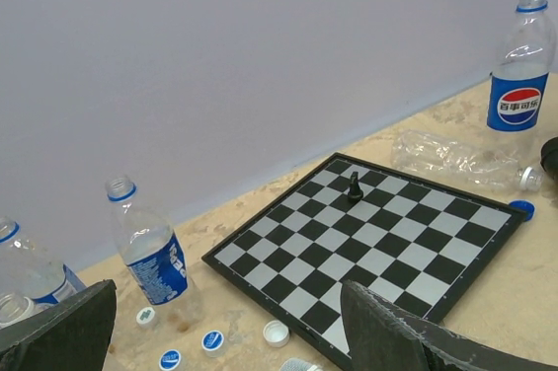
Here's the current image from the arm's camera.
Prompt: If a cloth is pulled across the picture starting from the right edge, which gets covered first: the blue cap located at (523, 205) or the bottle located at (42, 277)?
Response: the blue cap

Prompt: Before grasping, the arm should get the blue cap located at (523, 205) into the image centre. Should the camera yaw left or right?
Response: right

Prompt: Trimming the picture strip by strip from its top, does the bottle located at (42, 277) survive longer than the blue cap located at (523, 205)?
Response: yes

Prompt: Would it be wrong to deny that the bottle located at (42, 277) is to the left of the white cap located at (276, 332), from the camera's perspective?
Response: yes

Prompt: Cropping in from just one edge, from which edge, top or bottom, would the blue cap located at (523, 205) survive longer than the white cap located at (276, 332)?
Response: bottom

